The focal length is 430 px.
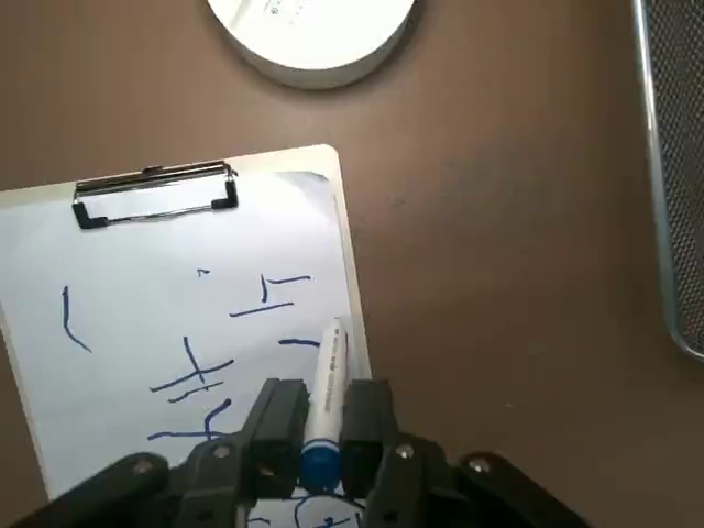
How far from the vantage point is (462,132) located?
10.39 inches

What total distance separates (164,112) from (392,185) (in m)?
0.144

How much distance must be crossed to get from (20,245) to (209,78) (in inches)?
5.97

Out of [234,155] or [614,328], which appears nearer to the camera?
[234,155]

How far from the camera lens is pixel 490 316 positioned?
0.281 m

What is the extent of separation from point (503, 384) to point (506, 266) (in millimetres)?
81

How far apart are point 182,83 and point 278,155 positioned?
71 millimetres

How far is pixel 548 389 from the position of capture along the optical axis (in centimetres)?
29.0

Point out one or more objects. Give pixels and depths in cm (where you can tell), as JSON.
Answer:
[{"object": "blue pen", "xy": [326, 386]}, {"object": "metal clip", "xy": [154, 193], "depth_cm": 25.3}]

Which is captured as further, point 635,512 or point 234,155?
point 635,512

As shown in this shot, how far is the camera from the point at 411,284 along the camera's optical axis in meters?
0.275

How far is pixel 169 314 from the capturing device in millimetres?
266

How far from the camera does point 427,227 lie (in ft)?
0.888

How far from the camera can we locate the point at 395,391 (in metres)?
0.284

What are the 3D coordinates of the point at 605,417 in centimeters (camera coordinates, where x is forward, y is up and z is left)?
(29.6, -10.4, -17.5)

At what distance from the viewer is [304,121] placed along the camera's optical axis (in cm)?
25.8

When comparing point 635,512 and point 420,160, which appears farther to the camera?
point 635,512

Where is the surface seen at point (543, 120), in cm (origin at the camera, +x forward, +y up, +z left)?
(26.6, 9.3, -11.9)
